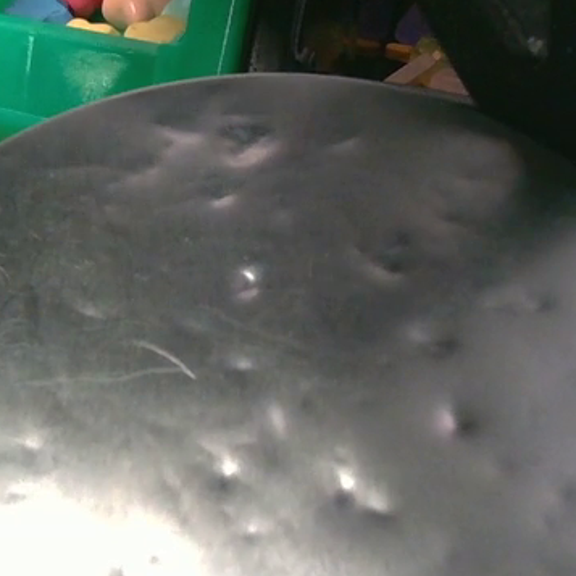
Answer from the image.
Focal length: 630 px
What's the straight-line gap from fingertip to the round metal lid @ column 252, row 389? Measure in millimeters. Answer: ~52 millimeters
